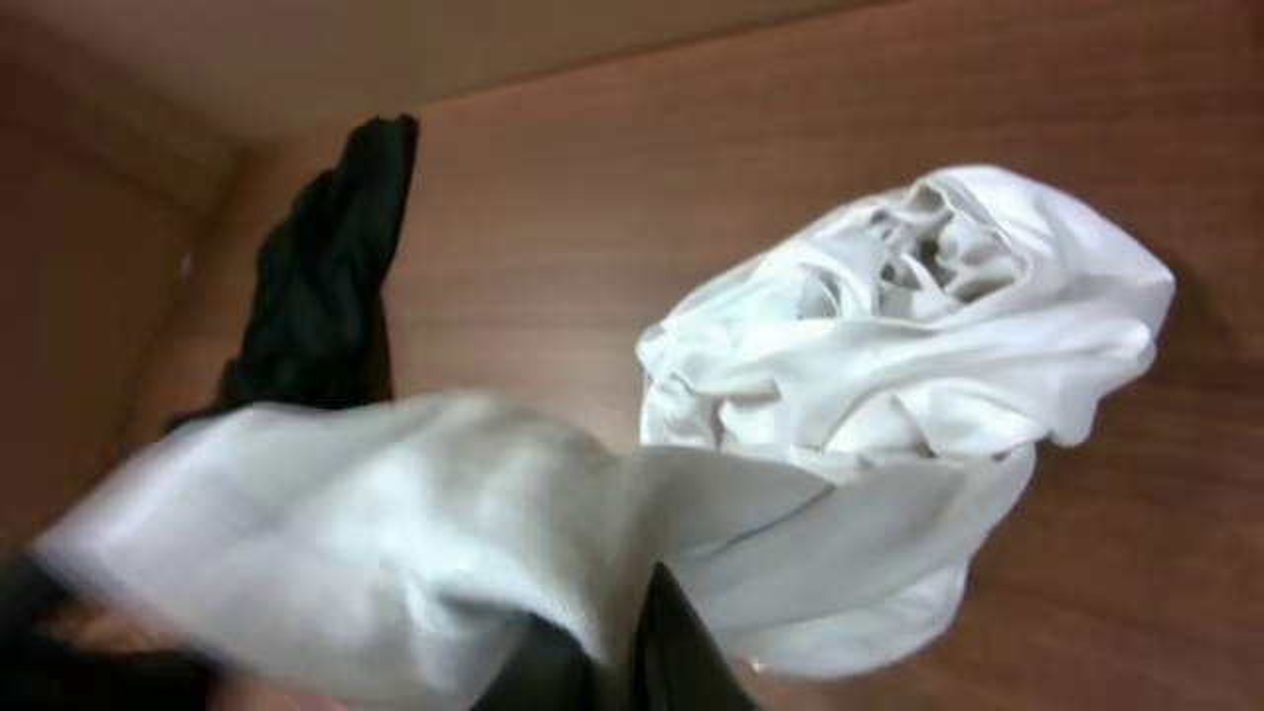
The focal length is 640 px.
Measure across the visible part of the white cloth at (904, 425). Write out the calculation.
True span ≈ 17.9 cm
Edges: (716, 280), (1010, 506)
Apparent span = √((1010 - 716)² + (506 - 280)²) = 371 px
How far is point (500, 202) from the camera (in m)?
0.537
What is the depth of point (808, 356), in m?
0.283
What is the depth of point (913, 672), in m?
0.280
